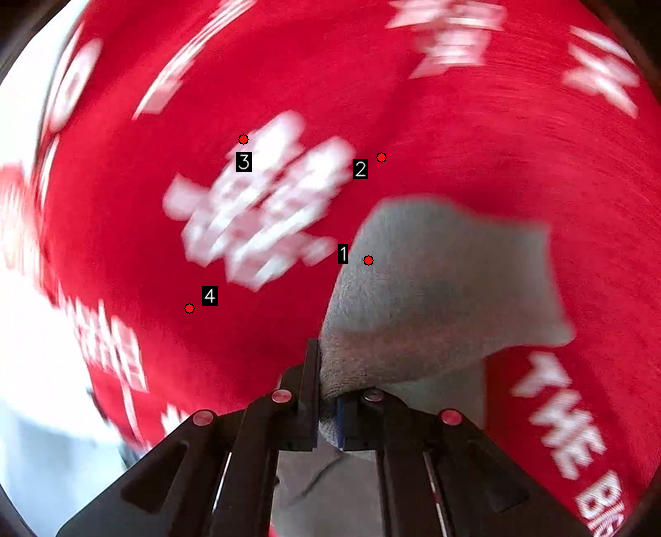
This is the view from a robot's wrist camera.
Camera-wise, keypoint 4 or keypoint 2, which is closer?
Keypoint 2 is the nearer one.

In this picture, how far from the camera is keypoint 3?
It's about 233mm away.

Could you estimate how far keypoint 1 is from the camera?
It's 136mm away.

